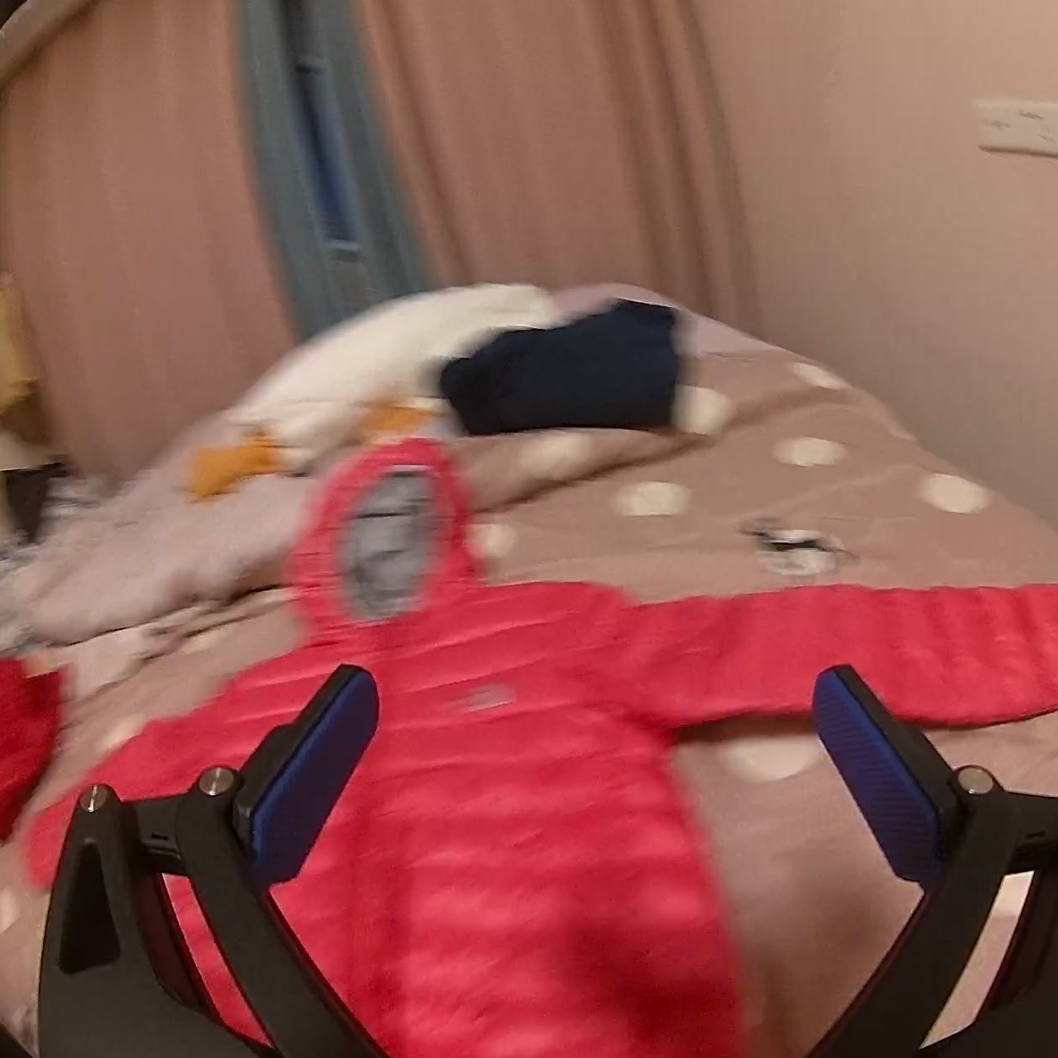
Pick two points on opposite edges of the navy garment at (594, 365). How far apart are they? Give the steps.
Physical span ≈ 29.1 cm
Endpoints: (442, 371), (678, 362)
Apparent span = √((678 - 442)² + (371 - 362)²) = 236 px
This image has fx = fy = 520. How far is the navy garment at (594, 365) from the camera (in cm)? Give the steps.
Depth = focal length · physical span / apparent span = 520 · 29.1 / 236 = 64.1 cm
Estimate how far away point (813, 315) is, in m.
1.16
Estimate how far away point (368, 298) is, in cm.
114.6
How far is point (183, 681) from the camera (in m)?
0.44
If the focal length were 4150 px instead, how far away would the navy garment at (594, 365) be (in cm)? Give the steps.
Depth = focal length · physical span / apparent span = 4150 · 29.1 / 236 = 511.7 cm
